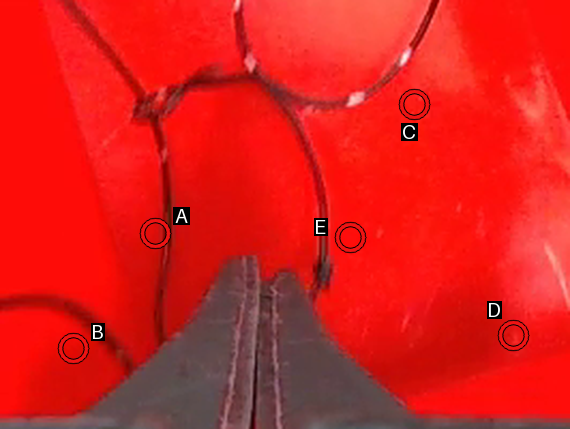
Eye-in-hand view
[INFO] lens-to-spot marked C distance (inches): 6.9
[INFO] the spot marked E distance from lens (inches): 7.0
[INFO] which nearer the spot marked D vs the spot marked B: spot marked B
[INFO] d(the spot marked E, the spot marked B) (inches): 2.5
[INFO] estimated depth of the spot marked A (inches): 7.1
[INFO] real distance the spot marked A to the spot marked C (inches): 2.4
